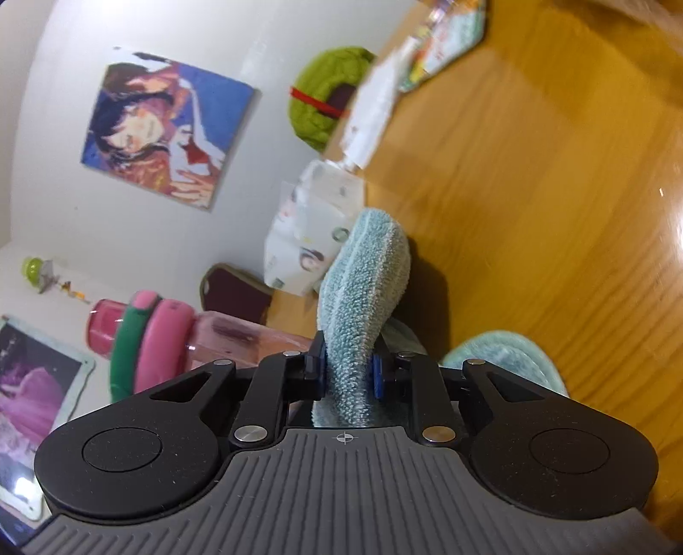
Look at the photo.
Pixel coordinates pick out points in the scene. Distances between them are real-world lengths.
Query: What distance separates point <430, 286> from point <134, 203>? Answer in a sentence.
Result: The distance is about 71.8 inches.
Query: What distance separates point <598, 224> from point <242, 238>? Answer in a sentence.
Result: The distance is about 68.6 inches.
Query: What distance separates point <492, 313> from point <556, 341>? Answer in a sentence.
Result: The distance is about 1.6 inches.
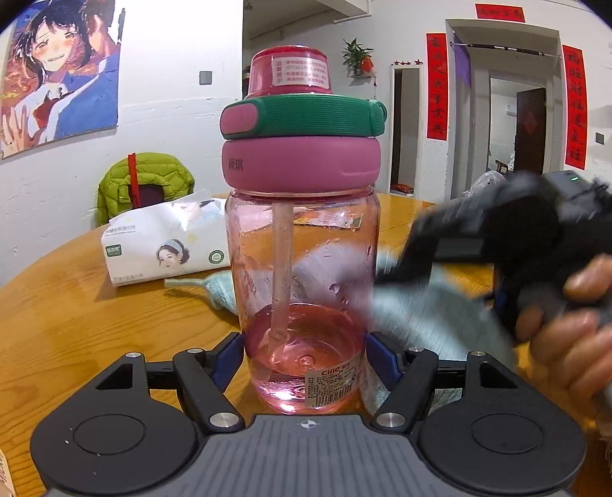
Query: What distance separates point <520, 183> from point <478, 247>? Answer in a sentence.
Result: The distance is about 1.7 inches.
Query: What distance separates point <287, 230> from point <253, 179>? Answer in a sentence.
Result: The distance is about 0.8 inches.
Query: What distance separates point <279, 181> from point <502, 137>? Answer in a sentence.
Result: The distance is about 165.4 inches.
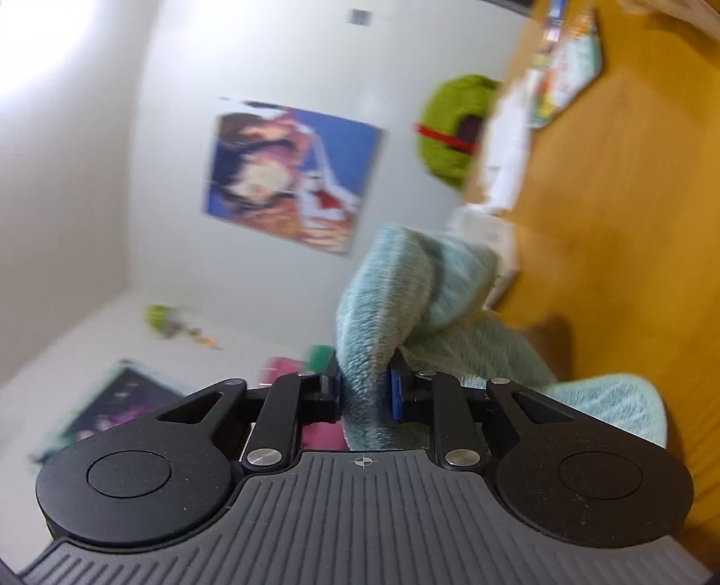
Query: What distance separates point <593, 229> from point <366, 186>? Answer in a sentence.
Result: The distance is about 59.0 inches.
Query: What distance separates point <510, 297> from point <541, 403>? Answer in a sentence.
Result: The distance is about 11.0 inches.
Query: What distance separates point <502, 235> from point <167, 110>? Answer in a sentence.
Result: The distance is about 82.5 inches.
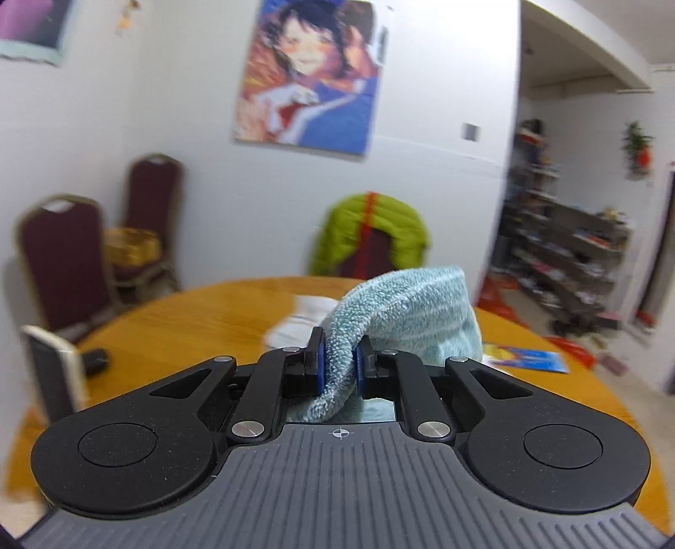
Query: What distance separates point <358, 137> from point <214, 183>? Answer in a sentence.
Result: The distance is about 31.0 inches.
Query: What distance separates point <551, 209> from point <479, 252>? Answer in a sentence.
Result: The distance is about 75.6 inches.
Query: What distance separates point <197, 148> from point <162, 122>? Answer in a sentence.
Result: The distance is about 11.0 inches.
